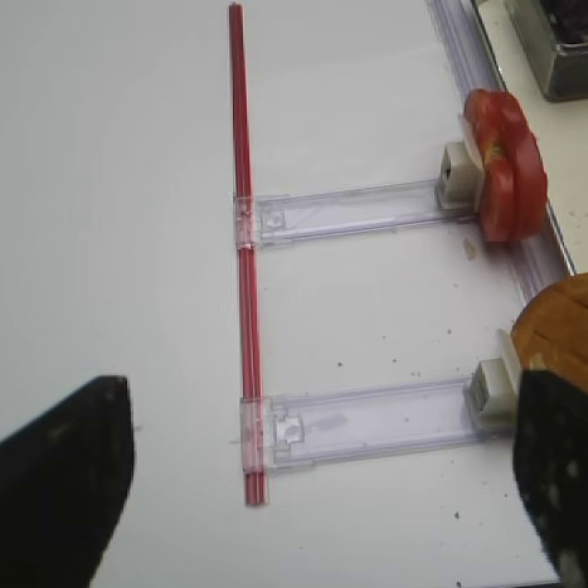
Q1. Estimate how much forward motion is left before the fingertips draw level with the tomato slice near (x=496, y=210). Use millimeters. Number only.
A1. 223

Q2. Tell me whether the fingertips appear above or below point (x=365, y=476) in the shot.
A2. above

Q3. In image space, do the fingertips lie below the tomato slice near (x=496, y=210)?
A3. yes

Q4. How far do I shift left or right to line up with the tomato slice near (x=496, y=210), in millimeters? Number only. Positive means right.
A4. +98

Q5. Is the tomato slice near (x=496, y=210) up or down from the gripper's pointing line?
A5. down

